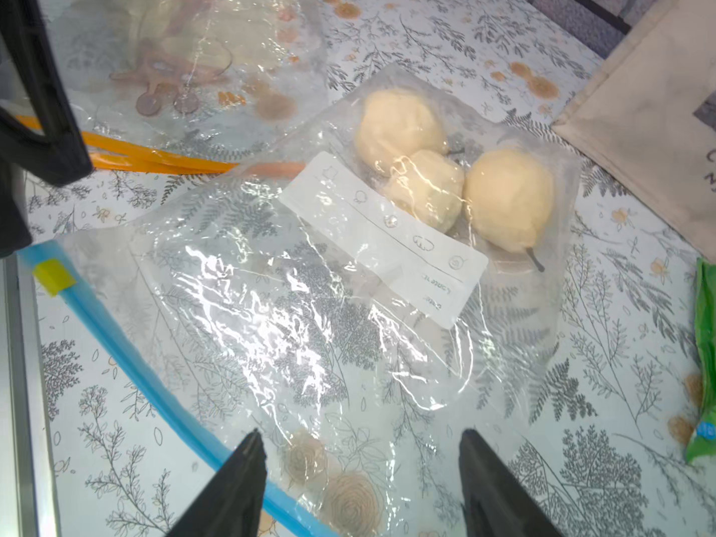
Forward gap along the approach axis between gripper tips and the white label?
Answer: 219 millimeters
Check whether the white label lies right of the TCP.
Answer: Yes
